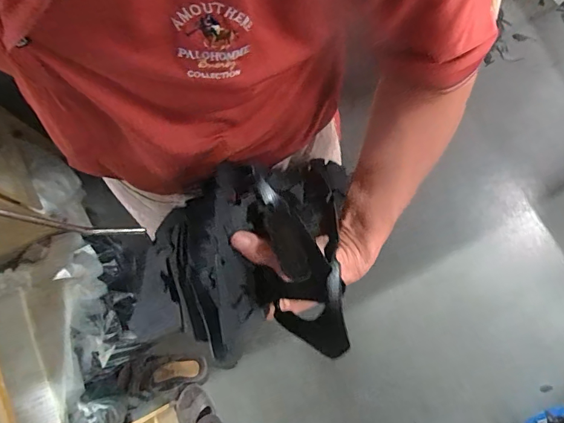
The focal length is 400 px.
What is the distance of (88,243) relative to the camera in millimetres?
1190

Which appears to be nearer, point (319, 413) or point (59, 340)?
point (59, 340)

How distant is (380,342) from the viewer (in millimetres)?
1297

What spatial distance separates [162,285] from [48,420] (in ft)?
2.88

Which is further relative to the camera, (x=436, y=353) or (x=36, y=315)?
(x=436, y=353)

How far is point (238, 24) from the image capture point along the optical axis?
0.23m

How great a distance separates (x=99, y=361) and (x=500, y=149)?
56.30 inches

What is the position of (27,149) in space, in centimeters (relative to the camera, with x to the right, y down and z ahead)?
(-69.0, -16.9, 116.3)

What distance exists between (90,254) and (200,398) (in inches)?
20.27

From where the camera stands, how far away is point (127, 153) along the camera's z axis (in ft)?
1.17

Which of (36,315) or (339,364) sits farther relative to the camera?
(339,364)

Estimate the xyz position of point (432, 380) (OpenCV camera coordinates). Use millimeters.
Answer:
(476, 533, 1218)

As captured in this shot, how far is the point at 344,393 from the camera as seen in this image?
4.005 feet

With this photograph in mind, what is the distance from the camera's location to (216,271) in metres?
0.33

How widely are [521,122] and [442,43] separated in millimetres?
1336

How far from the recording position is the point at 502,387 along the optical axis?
1156 mm

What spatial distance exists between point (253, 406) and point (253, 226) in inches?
38.47

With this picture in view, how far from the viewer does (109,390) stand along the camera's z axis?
3.789 feet

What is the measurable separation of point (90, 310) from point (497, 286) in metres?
1.23

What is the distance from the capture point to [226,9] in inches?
8.46

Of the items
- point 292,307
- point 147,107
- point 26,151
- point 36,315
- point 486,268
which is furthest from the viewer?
point 486,268

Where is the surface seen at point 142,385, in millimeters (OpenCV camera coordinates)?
(-377, 479, 1136)

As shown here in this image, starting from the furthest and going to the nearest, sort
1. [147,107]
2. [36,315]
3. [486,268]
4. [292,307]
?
[486,268] → [36,315] → [292,307] → [147,107]
